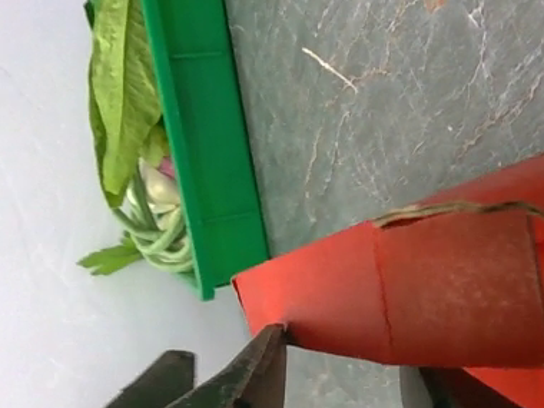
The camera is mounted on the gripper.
In this image, the depth of the paper box at pixel (460,292) is roughly 8.8 centimeters.
The left/right gap between the gripper fingers and the paper box at pixel (460,292) measures 1.9 centimeters right.
The green tray at pixel (186,100) appears at a camera distance of 41.7 centimeters.
